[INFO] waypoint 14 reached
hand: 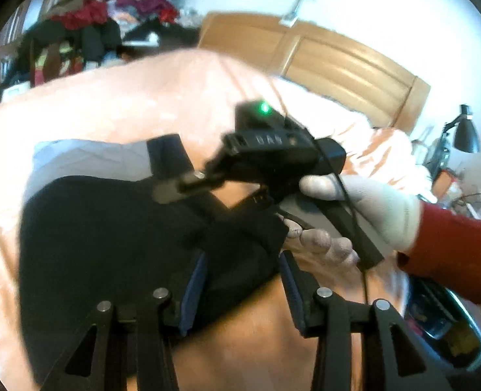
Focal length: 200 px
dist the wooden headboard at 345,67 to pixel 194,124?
approx. 77.8 cm
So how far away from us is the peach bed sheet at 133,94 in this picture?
approx. 50.9 cm
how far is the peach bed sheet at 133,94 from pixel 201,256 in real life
approx. 62.3 cm
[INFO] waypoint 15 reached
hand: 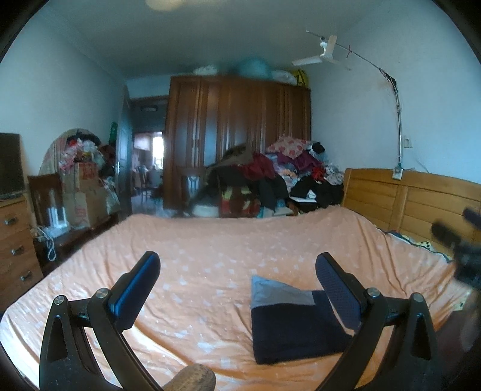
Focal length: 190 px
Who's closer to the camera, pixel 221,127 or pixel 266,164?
pixel 266,164
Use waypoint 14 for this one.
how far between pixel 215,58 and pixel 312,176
approx. 91.1 cm
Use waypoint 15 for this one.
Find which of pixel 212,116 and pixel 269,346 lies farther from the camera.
pixel 212,116
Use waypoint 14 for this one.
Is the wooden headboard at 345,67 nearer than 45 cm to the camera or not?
no
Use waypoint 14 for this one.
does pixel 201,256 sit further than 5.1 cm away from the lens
yes
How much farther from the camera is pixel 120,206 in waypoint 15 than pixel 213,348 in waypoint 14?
183.7 cm
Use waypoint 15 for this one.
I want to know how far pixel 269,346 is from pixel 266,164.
approx. 169.6 cm
